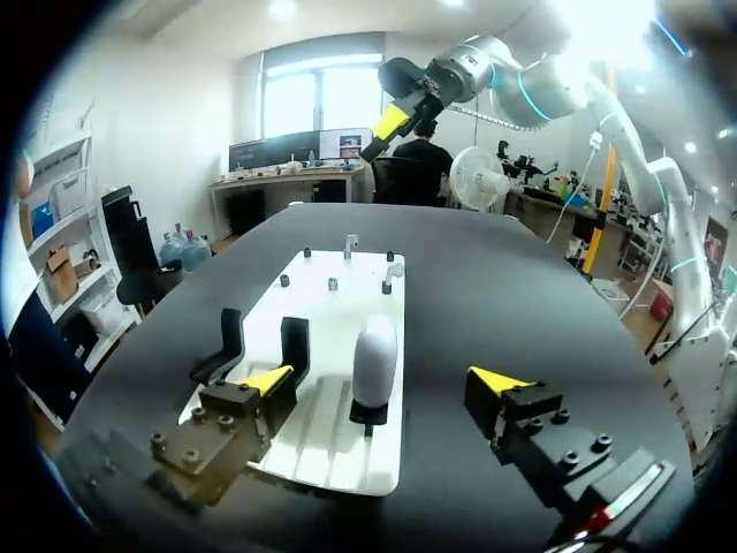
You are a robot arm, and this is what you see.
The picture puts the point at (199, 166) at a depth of 1.903 metres.
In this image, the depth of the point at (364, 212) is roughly 0.593 metres.
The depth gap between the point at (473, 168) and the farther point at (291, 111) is 1.368 metres.
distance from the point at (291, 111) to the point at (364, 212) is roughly 2.915 metres
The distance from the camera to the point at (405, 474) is 0.110 metres.
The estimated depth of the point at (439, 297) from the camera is 0.272 metres.
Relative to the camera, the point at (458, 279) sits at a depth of 0.309 metres.
